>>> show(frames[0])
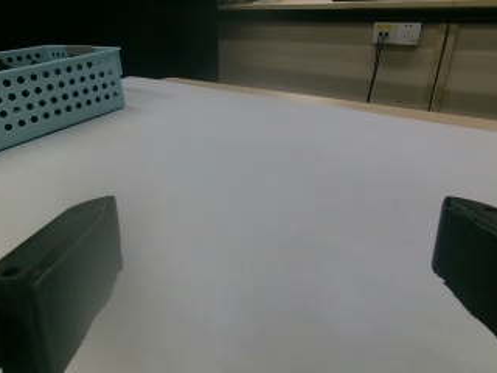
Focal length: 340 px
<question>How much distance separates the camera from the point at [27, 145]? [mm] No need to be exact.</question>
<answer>398 millimeters</answer>
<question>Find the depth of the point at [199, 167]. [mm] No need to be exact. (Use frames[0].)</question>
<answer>329 millimeters</answer>
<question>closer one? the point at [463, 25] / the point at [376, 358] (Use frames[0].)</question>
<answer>The point at [376, 358]</answer>
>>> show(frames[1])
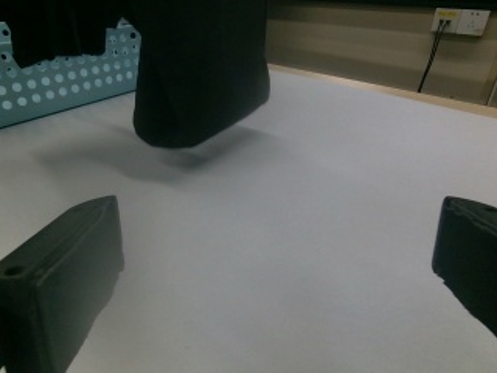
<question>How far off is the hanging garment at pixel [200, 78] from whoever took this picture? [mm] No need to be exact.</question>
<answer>250 millimeters</answer>
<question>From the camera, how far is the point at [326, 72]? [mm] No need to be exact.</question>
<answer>1587 millimeters</answer>
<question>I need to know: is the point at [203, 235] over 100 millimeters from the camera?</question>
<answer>Yes</answer>
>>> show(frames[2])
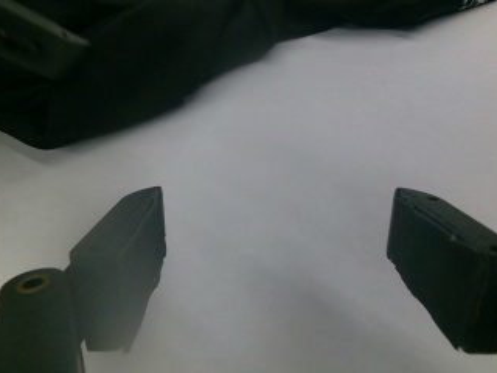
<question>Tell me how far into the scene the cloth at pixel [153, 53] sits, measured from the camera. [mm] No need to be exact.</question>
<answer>182 millimeters</answer>
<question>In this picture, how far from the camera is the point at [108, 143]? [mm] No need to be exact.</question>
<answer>188 millimeters</answer>
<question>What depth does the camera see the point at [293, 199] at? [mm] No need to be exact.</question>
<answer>165 millimeters</answer>
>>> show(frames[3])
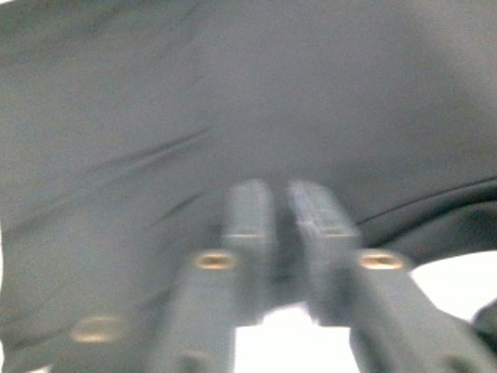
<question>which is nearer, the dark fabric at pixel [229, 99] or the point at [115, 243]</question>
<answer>The point at [115, 243]</answer>
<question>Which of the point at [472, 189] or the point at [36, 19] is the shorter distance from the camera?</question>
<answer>The point at [472, 189]</answer>
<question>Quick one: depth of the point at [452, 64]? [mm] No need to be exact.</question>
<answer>142 millimeters</answer>
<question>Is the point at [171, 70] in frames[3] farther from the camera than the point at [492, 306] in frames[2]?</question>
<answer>Yes</answer>
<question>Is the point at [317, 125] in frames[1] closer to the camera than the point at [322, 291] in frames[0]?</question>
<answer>No</answer>
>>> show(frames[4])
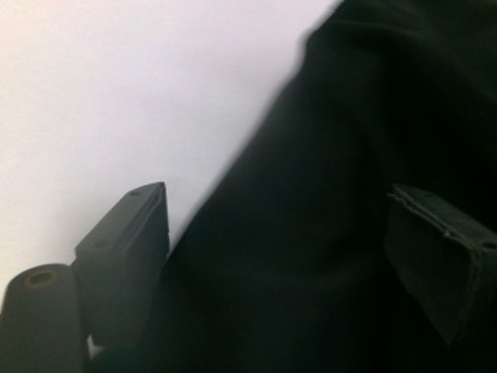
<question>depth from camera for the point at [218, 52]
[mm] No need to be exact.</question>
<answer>145 millimeters</answer>
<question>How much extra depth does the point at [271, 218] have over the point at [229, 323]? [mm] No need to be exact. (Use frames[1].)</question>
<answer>66 millimeters</answer>
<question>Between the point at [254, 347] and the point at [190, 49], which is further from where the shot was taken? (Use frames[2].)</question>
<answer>The point at [190, 49]</answer>
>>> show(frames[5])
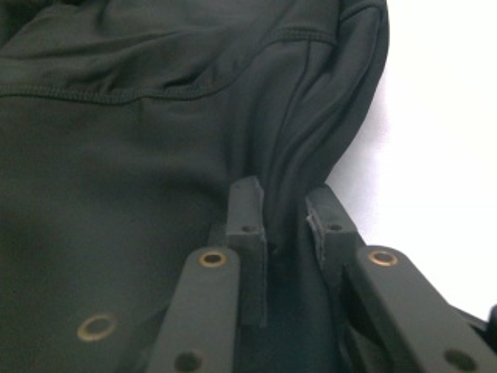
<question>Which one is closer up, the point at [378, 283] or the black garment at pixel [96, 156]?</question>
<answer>The point at [378, 283]</answer>
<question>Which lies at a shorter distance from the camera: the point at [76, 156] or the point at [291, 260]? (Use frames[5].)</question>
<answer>The point at [291, 260]</answer>
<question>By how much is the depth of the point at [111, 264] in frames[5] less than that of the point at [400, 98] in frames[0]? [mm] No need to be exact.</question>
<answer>1291 millimeters</answer>
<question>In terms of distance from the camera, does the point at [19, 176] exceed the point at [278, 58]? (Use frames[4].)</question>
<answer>No</answer>
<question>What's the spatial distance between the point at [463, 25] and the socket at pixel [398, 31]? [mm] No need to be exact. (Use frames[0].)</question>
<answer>211 millimeters</answer>
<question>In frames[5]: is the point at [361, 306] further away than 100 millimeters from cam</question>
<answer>No</answer>
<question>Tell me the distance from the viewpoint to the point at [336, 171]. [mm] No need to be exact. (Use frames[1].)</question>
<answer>281 millimeters</answer>
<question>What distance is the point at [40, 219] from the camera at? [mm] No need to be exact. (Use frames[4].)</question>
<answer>108 millimeters</answer>
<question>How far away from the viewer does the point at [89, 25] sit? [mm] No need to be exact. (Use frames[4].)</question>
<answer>149 millimeters</answer>
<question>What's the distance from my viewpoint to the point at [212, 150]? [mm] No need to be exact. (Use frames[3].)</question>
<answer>158 millimeters</answer>
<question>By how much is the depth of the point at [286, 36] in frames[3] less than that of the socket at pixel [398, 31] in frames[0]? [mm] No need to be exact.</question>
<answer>1107 millimeters</answer>
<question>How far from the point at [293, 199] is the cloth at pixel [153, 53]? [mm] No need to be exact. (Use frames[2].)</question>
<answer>109 millimeters</answer>
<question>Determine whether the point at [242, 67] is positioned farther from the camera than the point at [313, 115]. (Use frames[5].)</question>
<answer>Yes</answer>
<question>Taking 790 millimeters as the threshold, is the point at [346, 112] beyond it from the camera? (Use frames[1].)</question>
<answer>No</answer>
